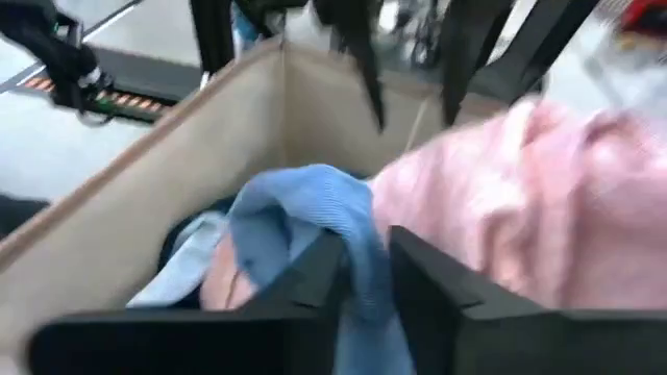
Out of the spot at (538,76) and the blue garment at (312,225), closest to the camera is the blue garment at (312,225).
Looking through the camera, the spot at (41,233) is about 169 mm away.
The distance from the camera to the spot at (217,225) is 248 mm.
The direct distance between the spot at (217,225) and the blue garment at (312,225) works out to 160 mm.
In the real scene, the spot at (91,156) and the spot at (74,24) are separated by 183 mm, point to point.
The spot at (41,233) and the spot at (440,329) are 195 mm apart.
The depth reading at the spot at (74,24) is 459 mm.
